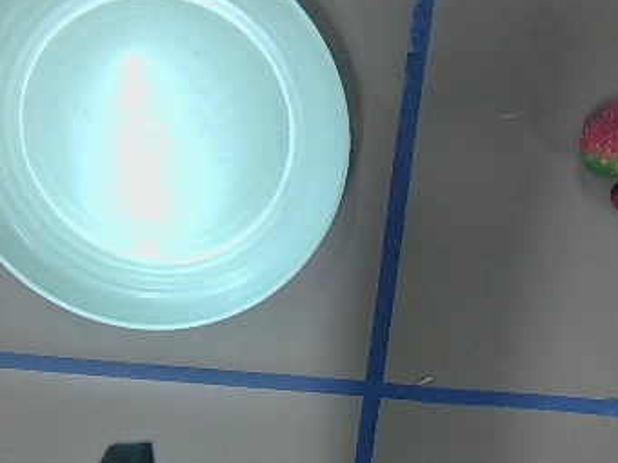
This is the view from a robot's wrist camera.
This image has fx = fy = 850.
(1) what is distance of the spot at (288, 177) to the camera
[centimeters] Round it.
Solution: 44
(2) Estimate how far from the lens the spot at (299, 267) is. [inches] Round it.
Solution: 17
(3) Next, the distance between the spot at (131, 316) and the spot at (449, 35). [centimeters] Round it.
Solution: 22
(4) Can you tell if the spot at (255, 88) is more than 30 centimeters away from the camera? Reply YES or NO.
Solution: YES
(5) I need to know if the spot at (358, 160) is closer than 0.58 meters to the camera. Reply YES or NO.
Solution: YES
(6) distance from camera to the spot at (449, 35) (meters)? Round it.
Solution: 0.42
